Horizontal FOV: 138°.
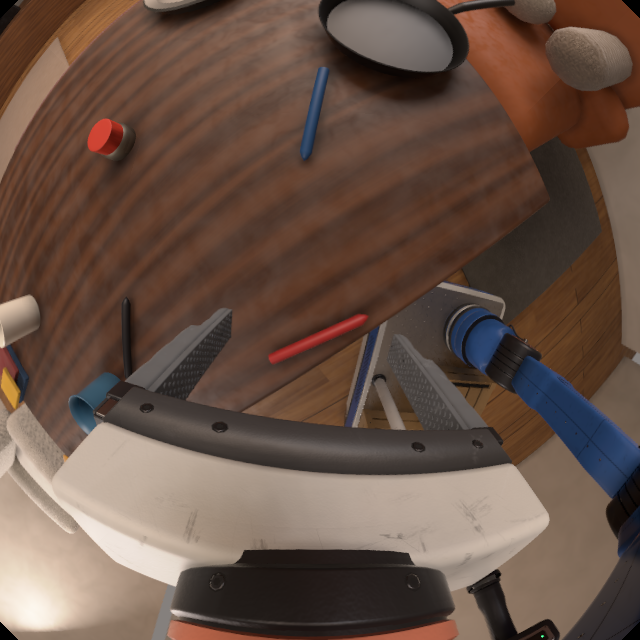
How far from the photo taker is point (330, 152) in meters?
0.295

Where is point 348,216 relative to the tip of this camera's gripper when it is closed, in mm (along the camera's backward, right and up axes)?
(-114, 43, 146)

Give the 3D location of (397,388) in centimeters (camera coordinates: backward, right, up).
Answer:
(-101.4, 31.2, -27.6)

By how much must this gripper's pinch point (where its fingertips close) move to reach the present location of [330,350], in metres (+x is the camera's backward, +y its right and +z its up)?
(-0.170, 0.021, -0.031)

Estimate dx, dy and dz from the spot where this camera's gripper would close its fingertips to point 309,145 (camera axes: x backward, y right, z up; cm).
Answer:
(-7.1, -0.7, 22.8)

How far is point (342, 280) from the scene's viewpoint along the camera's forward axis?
34.8cm

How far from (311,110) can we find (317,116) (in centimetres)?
1.2

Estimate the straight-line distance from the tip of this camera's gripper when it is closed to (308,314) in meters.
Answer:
0.155

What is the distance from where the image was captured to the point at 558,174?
36.81 inches

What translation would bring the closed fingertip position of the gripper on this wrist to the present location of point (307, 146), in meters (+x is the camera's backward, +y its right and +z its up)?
(-0.071, -0.009, 0.227)

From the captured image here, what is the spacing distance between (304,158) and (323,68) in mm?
144

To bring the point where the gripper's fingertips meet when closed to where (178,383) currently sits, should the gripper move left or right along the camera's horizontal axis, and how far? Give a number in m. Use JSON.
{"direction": "left", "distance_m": 0.060}

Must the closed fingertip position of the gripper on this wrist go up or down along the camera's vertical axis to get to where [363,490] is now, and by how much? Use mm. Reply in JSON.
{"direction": "down", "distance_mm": 27}

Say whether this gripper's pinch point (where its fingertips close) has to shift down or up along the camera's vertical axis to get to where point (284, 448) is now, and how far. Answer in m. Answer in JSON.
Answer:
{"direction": "down", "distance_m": 0.021}

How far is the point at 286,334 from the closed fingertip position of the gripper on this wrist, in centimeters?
16.7

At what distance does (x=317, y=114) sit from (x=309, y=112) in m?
0.011

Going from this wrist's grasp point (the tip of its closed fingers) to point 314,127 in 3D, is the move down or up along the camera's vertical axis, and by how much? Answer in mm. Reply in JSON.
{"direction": "up", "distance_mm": 254}

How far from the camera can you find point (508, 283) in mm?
1140

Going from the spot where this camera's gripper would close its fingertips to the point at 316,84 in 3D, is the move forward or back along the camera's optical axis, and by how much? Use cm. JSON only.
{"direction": "forward", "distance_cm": 4.3}

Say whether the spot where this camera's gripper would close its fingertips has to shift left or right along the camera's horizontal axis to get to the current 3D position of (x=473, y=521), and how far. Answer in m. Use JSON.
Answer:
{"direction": "right", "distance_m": 0.043}
